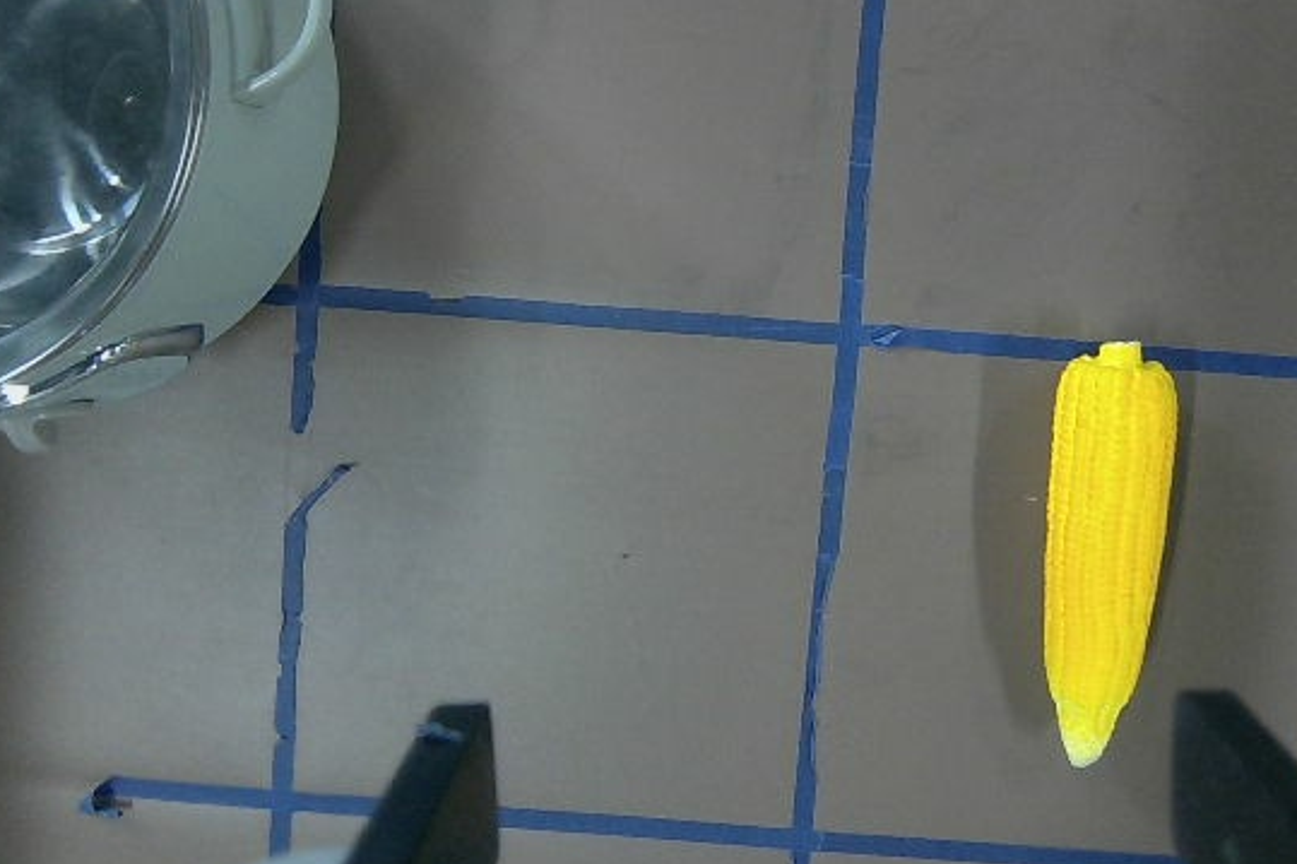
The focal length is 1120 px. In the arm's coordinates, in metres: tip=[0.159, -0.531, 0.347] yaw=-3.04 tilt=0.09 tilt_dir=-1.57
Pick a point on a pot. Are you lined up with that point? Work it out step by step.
Pot: pixel (152, 70)
Where the gripper would land: (771, 442)
Error right in the image: about -0.247 m
Error up in the image: about 0.162 m
Image right, in the arm's axes = (cos(yaw), sin(yaw)) = (cos(-3.04), sin(-3.04)) = (-0.995, -0.101)
Image up, in the arm's axes = (-sin(yaw), cos(yaw)) = (0.101, -0.995)
Move = error right * image right + error up * image up = -0.247 * (-0.995, -0.101) + 0.162 * (0.101, -0.995) = (0.262, -0.136) m
Goal = tip + move = (0.159, -0.531) + (0.262, -0.136) = (0.421, -0.667) m
Length of the move = sqrt(0.262^2 + (-0.136)^2) = 0.295 m
Lined up (within 0.02 m)? 0.295 >= 0.02, so no
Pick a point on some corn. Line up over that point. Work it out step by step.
Corn: pixel (1115, 403)
Where the gripper would land: (771, 442)
Error right in the image: about 0.140 m
Error up in the image: about 0.019 m
Image right, in the arm's axes = (cos(yaw), sin(yaw)) = (cos(-3.04), sin(-3.04)) = (-0.995, -0.101)
Image up, in the arm's axes = (-sin(yaw), cos(yaw)) = (0.101, -0.995)
Move = error right * image right + error up * image up = 0.140 * (-0.995, -0.101) + 0.019 * (0.101, -0.995) = (-0.137, -0.033) m
Goal = tip + move = (0.159, -0.531) + (-0.137, -0.033) = (0.022, -0.564) m
Length of the move = sqrt((-0.137)^2 + (-0.033)^2) = 0.141 m
Lined up to begin with (within 0.02 m)? 0.141 >= 0.02, so no
